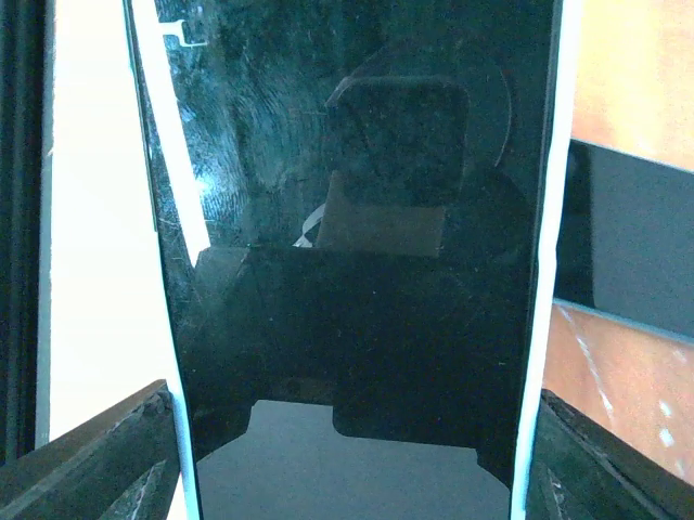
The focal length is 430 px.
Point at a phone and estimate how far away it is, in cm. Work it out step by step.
Pixel: (358, 157)
Edge pixels: (162, 259), (554, 259)
Span in pixels = 554 - 162 = 392 px
Physical span ≈ 7.0 cm
Distance from the camera = focal length × physical span / span in pixels = 430 × 7.0 / 392 = 7.7 cm
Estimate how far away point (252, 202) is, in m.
0.073
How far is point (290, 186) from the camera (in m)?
0.072
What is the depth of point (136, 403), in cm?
7.1
